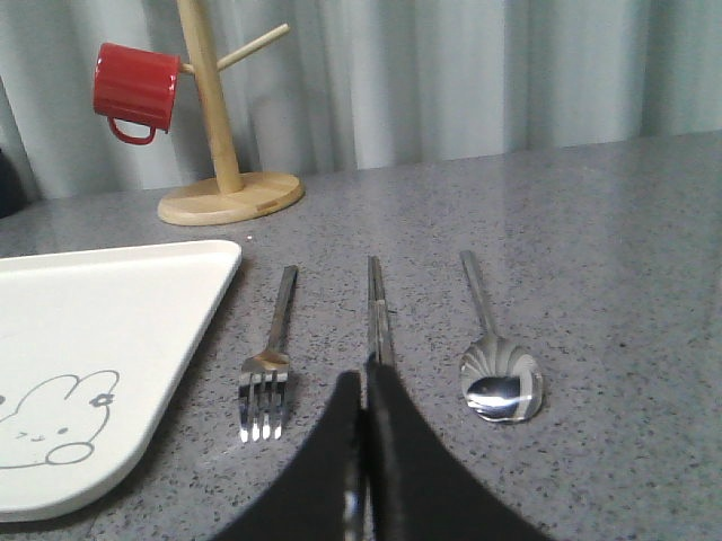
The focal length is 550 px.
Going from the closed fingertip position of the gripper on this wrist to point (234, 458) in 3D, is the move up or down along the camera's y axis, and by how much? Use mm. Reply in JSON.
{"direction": "down", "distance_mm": 54}

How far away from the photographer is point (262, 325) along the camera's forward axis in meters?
0.341

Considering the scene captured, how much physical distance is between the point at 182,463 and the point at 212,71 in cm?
40.0

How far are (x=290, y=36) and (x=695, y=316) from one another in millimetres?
486

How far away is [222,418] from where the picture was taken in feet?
0.863

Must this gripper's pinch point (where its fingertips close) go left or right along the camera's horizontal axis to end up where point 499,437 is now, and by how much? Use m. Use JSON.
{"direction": "right", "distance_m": 0.056}

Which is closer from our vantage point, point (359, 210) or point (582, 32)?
point (359, 210)

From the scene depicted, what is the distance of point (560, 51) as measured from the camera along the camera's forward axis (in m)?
0.629

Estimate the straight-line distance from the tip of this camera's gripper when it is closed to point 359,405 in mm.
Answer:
22

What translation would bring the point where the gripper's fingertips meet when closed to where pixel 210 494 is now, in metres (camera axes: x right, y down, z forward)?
(-0.061, 0.062, 0.105)

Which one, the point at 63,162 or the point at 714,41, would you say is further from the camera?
the point at 63,162

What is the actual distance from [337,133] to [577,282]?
0.385 m

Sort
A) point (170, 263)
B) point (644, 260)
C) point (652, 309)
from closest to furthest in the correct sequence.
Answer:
point (652, 309)
point (644, 260)
point (170, 263)

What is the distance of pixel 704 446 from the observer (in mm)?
218

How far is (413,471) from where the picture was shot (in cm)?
7.5

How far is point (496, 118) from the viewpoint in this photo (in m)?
0.647

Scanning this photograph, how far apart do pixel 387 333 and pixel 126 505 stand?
155 millimetres

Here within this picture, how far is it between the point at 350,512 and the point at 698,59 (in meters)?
0.713

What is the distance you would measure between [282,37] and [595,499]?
54.7 centimetres

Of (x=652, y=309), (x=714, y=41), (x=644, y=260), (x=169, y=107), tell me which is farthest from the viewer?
(x=714, y=41)

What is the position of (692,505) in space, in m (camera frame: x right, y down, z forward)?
(0.116, 0.086, 0.194)

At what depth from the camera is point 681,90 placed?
2.089ft

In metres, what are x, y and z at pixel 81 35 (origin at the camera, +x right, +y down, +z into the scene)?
(-0.307, -0.247, 0.624)

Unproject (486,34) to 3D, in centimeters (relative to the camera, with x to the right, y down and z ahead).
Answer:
(14.1, -24.4, 61.2)

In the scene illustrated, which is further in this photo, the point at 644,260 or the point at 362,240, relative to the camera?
the point at 362,240

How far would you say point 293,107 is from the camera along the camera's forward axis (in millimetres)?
640

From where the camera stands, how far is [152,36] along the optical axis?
0.599 meters
